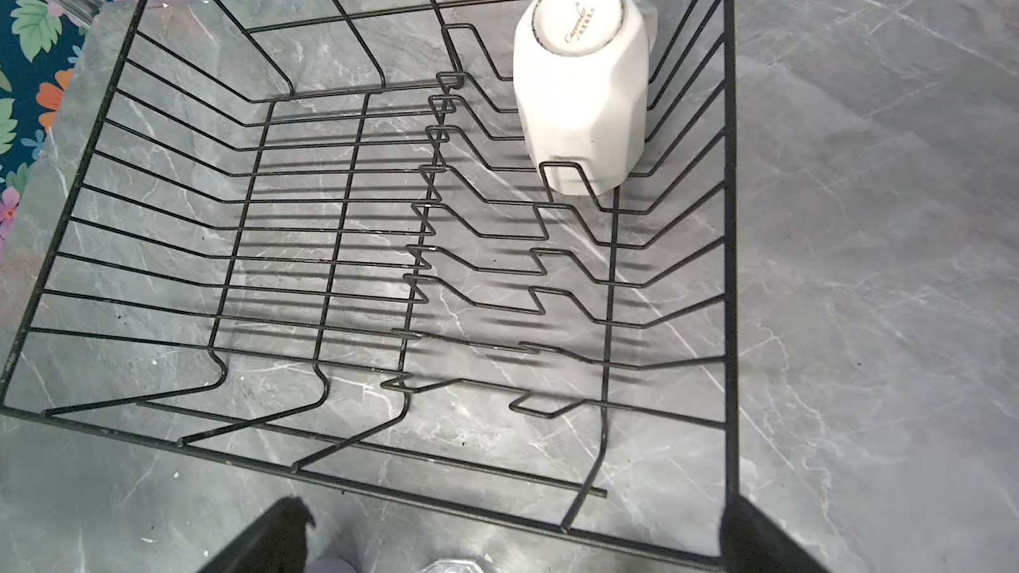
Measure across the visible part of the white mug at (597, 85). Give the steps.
Real size ~ 7.1 cm
Edges: (513, 77), (648, 90)
Size in pixels = sqrt((648 - 513)**2 + (90 - 77)**2) = 136 px
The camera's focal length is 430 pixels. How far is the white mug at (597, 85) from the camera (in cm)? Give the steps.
Distance = focal length * real size / size in pixels = 430 * 7.1 / 136 = 22.4 cm
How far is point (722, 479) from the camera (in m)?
0.270
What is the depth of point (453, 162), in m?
0.378
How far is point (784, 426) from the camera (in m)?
0.268
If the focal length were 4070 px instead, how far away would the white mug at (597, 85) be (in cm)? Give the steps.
Distance = focal length * real size / size in pixels = 4070 * 7.1 / 136 = 212.5 cm
